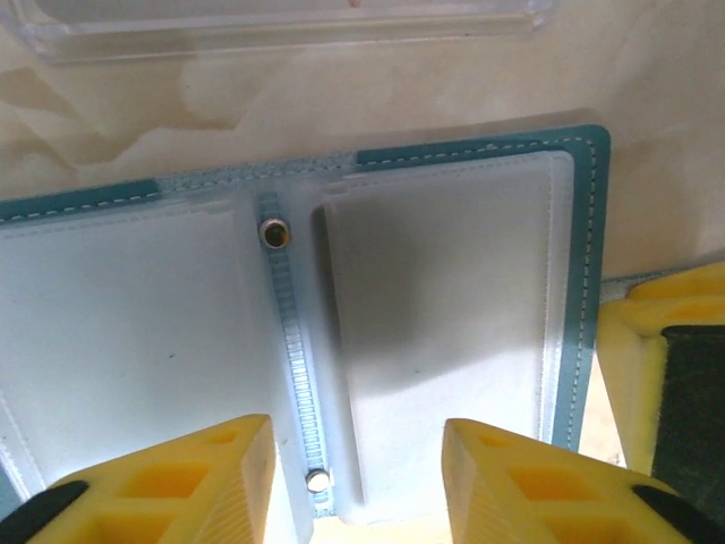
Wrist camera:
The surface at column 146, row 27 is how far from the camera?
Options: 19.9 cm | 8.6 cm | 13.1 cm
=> 8.6 cm
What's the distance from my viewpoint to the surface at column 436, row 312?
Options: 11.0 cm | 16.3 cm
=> 11.0 cm
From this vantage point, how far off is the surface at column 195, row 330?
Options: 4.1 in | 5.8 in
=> 4.1 in
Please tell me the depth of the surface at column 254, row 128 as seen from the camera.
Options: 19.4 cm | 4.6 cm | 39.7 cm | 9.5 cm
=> 9.5 cm
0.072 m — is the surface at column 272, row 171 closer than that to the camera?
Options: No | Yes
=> No
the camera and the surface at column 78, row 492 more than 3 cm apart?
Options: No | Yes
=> Yes
